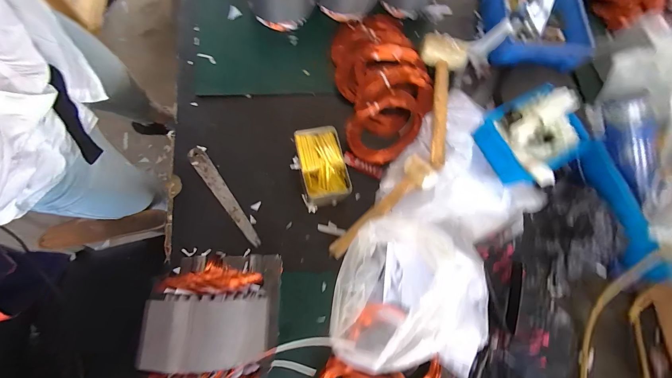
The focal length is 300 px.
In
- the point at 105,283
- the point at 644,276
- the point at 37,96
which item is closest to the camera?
the point at 37,96

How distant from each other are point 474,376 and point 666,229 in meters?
0.405

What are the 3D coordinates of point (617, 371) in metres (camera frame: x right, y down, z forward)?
(0.511, 0.331, 0.548)

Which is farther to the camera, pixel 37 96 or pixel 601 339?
pixel 601 339

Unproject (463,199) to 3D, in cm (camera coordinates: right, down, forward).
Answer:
(24.3, 1.9, 57.4)

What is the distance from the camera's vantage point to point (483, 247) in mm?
588

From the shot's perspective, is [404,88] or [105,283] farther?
[105,283]

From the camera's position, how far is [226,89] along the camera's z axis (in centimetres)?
65.3

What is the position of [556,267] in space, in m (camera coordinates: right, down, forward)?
(0.423, 0.152, 0.579)

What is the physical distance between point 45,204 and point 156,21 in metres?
1.300

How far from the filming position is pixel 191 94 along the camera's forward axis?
0.619m

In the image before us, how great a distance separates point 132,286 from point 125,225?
1.091ft

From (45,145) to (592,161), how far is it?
87.8cm

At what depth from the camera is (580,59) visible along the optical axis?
653mm

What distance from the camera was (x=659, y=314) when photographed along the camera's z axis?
0.547 meters

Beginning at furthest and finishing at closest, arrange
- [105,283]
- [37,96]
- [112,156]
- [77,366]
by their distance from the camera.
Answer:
1. [105,283]
2. [77,366]
3. [112,156]
4. [37,96]

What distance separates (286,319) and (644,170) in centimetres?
67.4

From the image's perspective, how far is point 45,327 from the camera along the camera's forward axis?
77.4 centimetres

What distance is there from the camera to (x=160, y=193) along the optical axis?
77.9 centimetres

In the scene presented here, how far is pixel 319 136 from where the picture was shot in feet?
1.901

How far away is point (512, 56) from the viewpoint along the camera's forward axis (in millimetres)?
707

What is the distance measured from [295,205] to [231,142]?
0.185 m

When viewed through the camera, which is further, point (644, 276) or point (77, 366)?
point (77, 366)
